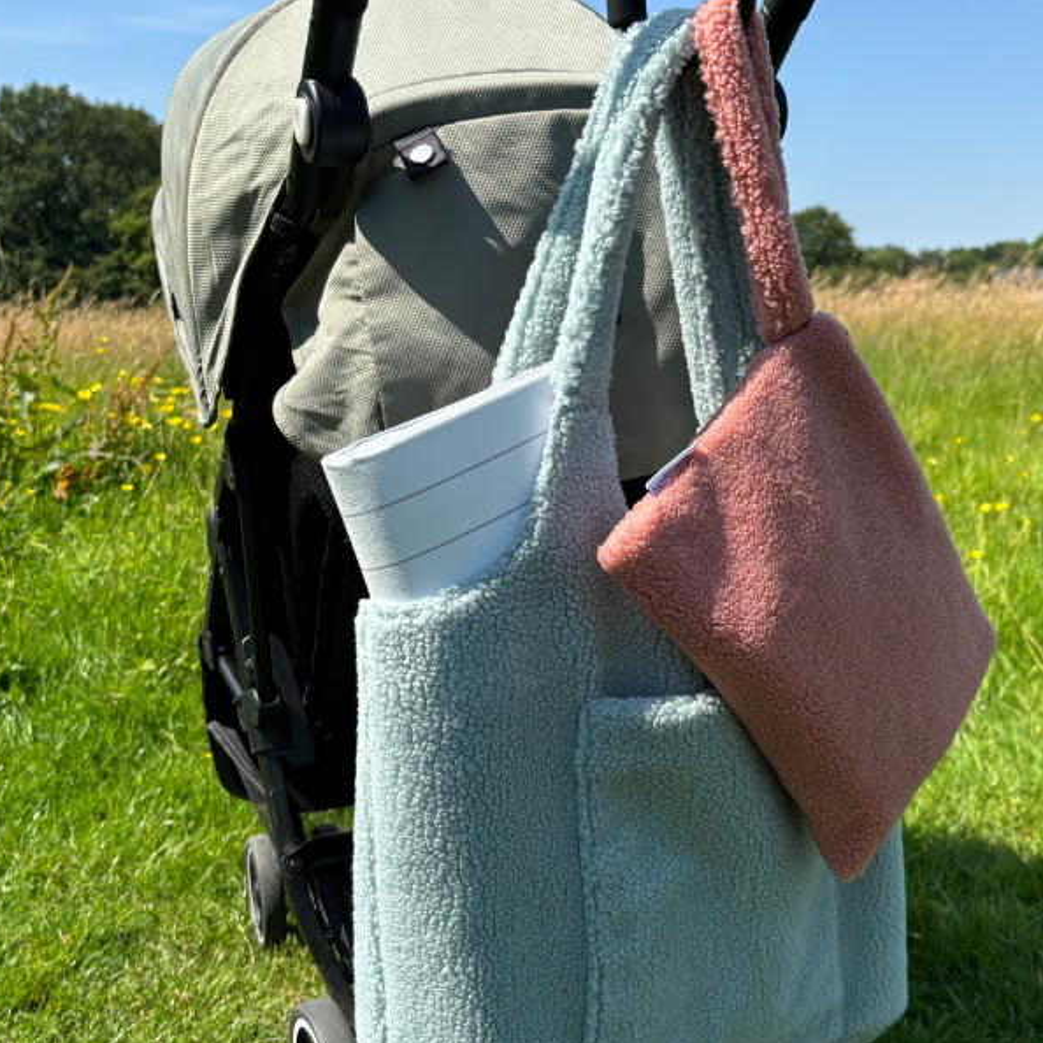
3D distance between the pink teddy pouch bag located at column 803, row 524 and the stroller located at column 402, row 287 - 34.9 cm
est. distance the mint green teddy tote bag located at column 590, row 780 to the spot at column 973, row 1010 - 83.6 cm
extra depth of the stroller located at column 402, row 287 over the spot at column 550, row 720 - 18.1 cm
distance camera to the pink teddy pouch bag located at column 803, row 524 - 104.6 cm
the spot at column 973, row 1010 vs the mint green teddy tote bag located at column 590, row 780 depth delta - 68.2 cm
